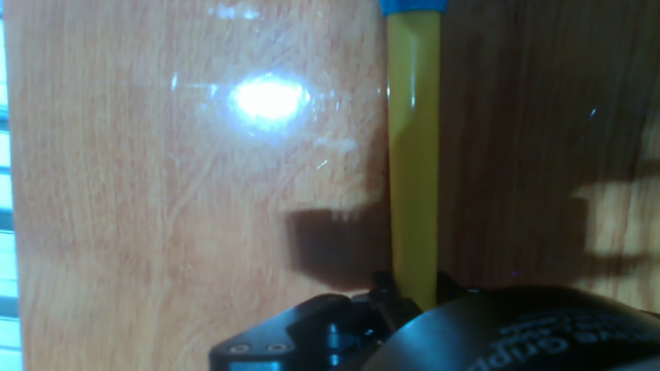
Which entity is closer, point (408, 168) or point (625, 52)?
point (408, 168)

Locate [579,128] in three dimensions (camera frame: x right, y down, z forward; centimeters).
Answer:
(10.3, -2.5, 19.8)

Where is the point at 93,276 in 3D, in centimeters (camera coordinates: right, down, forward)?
(-11.0, 4.0, 21.2)

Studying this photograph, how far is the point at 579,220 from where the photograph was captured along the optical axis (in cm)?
21.0

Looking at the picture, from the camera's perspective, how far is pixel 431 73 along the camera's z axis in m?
0.16

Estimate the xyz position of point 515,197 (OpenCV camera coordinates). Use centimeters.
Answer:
(7.9, 0.4, 20.7)

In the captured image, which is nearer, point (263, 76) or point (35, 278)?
point (263, 76)

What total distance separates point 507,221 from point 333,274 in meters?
0.08

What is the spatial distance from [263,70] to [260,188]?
0.05 m

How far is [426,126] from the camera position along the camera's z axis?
0.17 metres

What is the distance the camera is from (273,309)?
0.719 ft

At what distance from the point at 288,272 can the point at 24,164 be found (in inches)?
4.76

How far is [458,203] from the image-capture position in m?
0.21

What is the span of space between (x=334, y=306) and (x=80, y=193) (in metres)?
0.13

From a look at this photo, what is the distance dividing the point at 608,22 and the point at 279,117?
0.451 ft

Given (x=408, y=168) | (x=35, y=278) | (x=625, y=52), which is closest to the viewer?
(x=408, y=168)

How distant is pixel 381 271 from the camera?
0.643 ft

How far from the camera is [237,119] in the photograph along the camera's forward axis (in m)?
0.19

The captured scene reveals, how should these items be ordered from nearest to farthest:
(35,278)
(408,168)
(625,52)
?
(408,168)
(625,52)
(35,278)

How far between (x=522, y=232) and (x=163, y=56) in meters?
0.17

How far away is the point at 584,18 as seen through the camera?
0.19 metres

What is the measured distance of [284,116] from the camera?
194 mm

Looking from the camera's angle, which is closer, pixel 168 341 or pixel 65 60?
pixel 65 60
